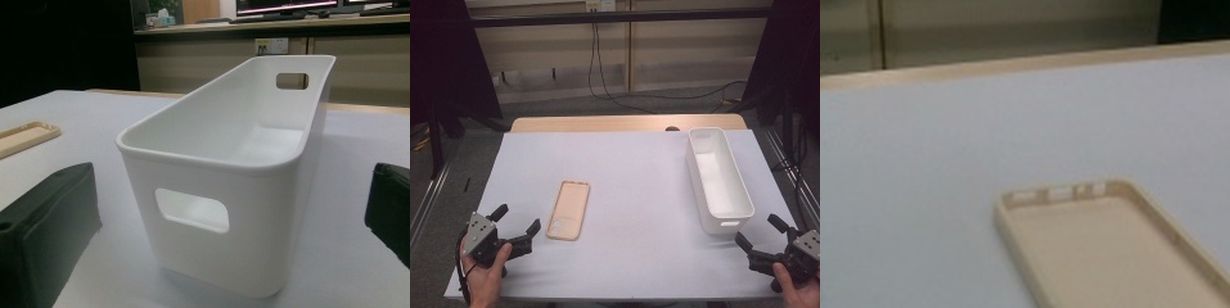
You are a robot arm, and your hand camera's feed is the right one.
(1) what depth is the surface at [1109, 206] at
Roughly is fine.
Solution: Approximately 29 cm.
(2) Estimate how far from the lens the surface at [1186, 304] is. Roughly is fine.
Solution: About 23 cm from the camera.
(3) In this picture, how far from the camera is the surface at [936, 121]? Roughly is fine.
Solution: The surface at [936, 121] sits about 37 cm away.
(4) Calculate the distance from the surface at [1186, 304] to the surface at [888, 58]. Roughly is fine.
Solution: Looks like 144 cm.
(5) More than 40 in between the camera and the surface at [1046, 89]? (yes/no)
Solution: no
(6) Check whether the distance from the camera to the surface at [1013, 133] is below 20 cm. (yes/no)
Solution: no
